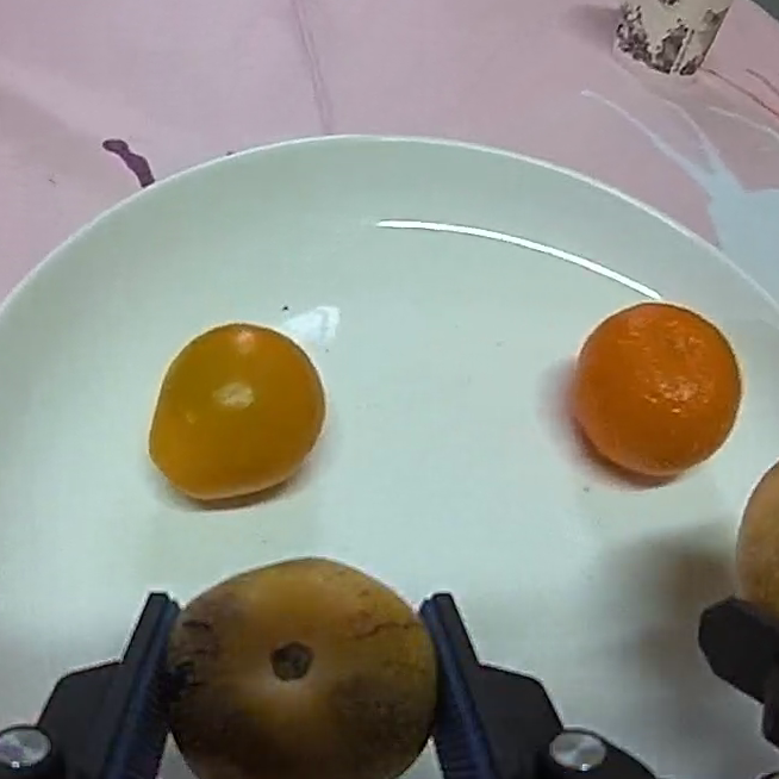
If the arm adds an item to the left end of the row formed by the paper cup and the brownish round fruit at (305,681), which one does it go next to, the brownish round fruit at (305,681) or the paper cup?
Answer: the brownish round fruit
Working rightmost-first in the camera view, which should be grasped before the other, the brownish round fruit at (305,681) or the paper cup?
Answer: the paper cup
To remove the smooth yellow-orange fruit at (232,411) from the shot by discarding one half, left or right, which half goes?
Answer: left
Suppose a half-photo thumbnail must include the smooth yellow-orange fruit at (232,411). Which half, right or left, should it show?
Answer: left
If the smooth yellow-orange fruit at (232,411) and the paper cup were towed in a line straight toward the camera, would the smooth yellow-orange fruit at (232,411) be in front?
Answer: yes
